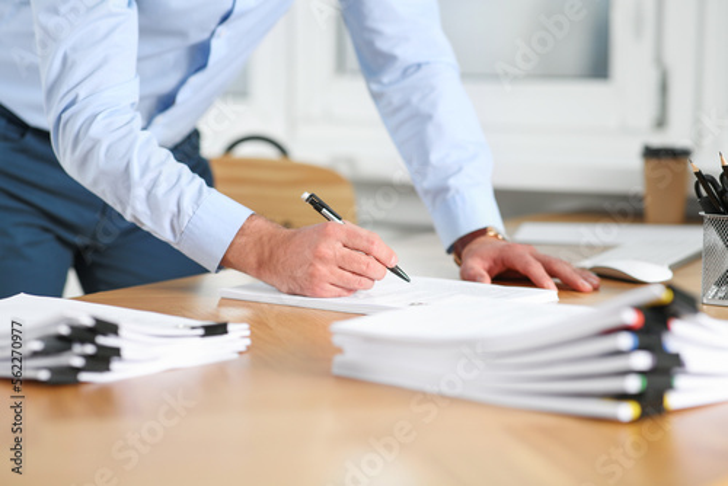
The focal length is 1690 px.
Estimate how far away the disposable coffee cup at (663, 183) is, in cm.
225.1
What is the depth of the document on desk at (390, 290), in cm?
159.5
